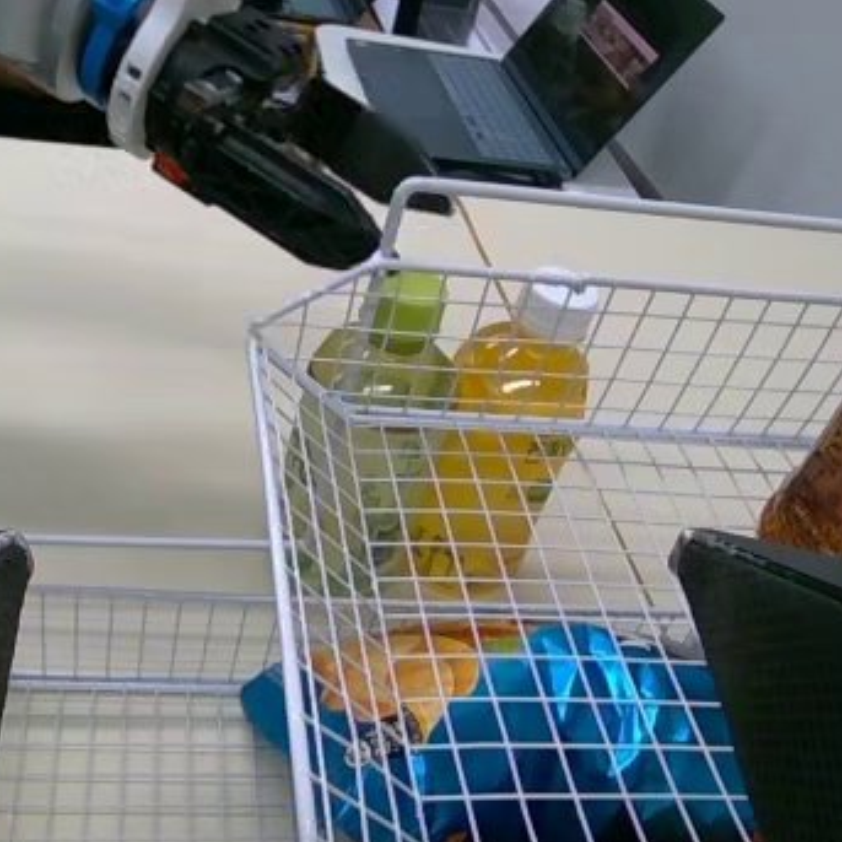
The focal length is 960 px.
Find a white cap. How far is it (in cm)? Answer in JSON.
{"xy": [553, 312], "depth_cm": 35.0}
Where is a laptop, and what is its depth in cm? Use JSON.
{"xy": [524, 116], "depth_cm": 108.1}
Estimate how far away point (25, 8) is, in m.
0.346
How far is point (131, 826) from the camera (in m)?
0.331
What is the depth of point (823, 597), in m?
0.078
